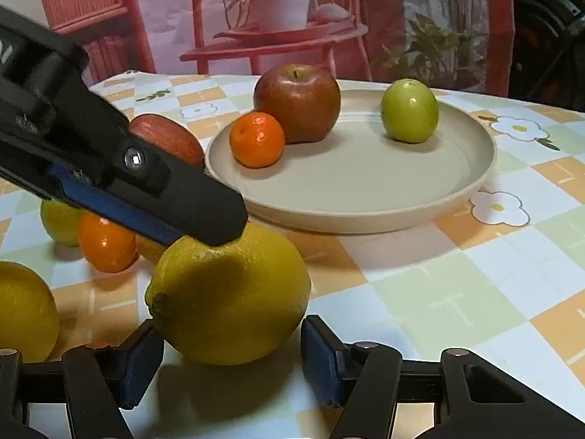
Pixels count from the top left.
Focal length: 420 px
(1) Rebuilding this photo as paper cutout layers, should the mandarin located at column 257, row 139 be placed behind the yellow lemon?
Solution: Yes.
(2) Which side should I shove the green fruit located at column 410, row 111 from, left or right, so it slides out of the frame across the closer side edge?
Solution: Left.
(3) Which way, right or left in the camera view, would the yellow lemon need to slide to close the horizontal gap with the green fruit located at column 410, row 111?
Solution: Right.
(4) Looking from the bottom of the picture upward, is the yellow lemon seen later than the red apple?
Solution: No.
